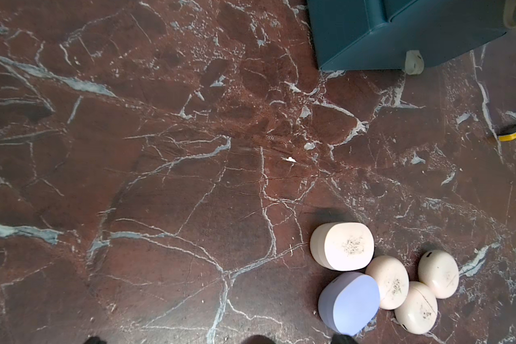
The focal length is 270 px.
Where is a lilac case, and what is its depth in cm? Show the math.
Location: (350, 299)
Opposite edges: (327, 325), (373, 279)
Size in pixels = √((373 - 327)² + (325 - 279)²) = 65 px
True size ≈ 6.0 cm
Depth = focal length · true size / size in pixels = 270 · 6.0 / 65 = 24.9 cm
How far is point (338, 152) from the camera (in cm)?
28.4
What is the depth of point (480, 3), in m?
0.203
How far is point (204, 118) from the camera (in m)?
0.233
